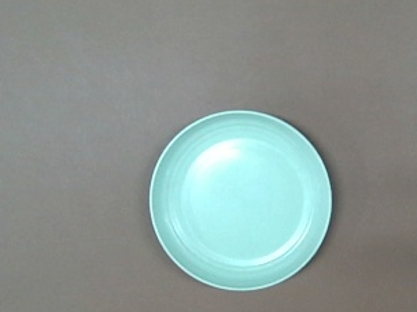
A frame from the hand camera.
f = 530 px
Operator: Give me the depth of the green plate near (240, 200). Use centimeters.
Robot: approximately 60.1 centimeters
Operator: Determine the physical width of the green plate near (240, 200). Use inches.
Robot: approximately 7.9 inches
